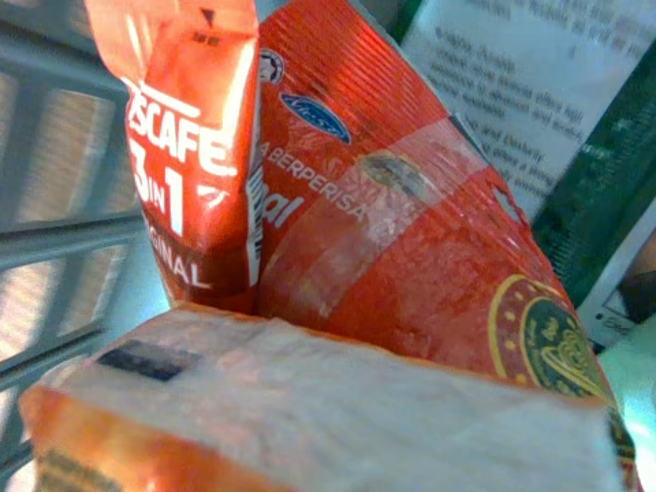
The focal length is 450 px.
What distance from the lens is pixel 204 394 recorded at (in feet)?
0.18

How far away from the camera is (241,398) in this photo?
5.5 cm

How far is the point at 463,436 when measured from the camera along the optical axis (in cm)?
5.0

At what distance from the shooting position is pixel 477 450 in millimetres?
49

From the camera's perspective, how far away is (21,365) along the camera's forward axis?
10.4 centimetres

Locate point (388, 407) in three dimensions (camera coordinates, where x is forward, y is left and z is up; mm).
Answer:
(53, -7, -19)

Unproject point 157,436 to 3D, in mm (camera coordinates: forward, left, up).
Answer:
(50, 19, -22)

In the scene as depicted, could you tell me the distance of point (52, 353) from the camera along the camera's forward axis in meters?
0.11

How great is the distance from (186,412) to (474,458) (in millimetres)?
33

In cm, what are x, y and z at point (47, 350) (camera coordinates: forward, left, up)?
(11.1, 7.2, -2.7)

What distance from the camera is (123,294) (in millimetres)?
128

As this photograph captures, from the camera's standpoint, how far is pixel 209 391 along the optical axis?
0.06 metres

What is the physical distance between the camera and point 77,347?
0.397ft
